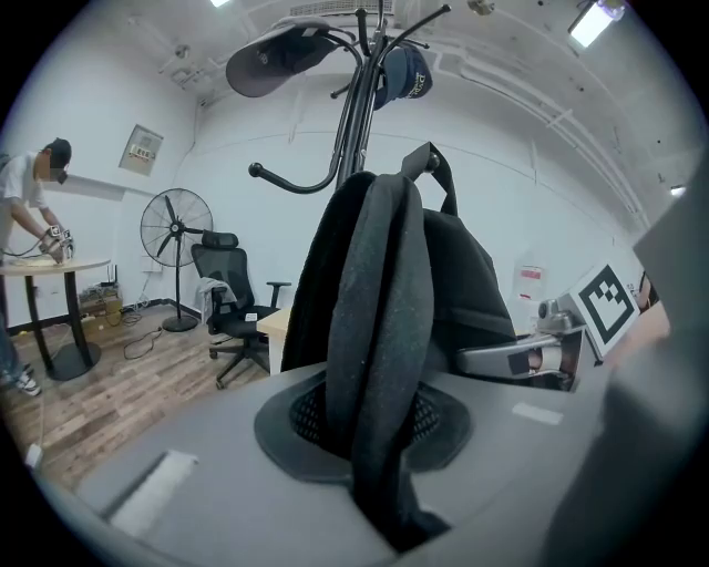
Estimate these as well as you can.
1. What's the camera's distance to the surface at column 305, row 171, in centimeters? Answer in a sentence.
The surface at column 305, row 171 appears at a camera distance of 128.4 centimeters.
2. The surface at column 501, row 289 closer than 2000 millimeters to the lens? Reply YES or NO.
YES
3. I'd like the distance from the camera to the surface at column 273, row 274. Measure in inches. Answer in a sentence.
Relative to the camera, the surface at column 273, row 274 sits at a depth of 54.0 inches.
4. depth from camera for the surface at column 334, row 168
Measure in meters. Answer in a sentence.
The camera sees the surface at column 334, row 168 at a depth of 0.219 meters.
